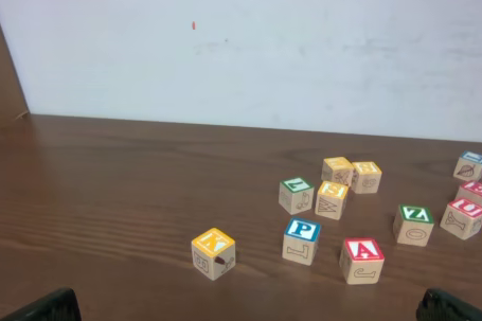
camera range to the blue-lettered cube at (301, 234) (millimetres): 326
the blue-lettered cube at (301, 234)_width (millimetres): 30
